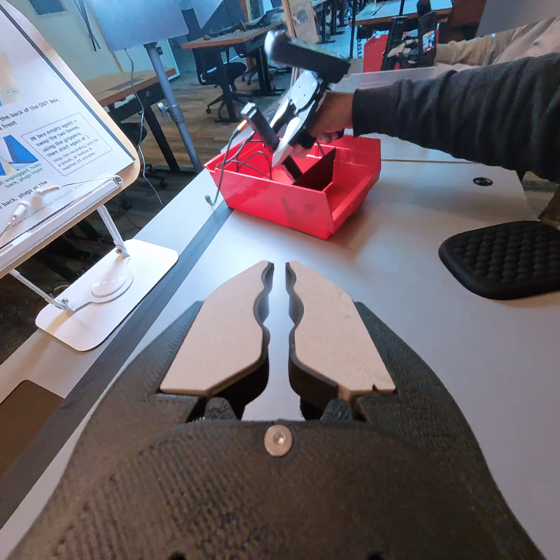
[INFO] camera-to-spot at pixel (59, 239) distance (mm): 1592
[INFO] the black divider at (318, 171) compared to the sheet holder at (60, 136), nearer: sheet holder
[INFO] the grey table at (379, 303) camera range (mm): 347
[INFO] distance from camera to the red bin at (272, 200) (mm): 438
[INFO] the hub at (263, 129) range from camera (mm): 407
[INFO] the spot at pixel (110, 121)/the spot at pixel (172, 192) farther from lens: spot at pixel (172, 192)
